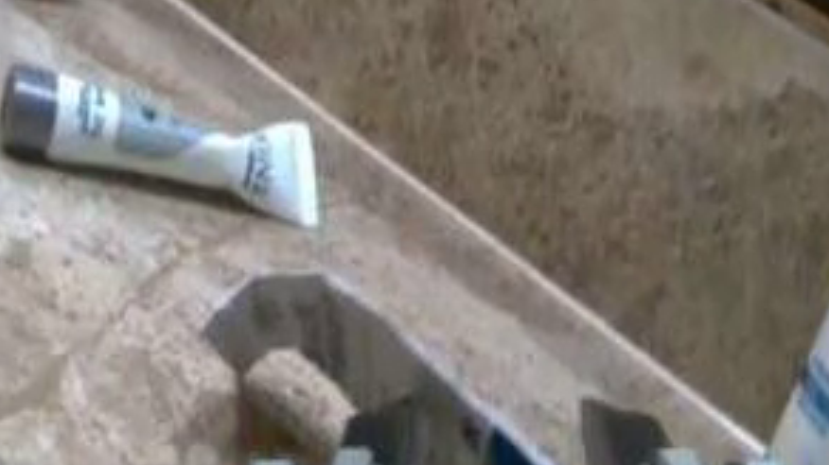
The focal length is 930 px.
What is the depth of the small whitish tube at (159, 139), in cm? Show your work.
Actual size: about 11.2 cm
Edge pixels: (0, 100), (317, 179)
Size in pixels = sqrt((317 - 0)^2 + (179 - 100)^2) = 327 px
Distance = focal length * actual size / size in pixels = 930 * 11.2 / 327 = 31.9 cm
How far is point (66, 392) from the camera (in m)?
0.23
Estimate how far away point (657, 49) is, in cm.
37.6
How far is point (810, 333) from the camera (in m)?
0.35
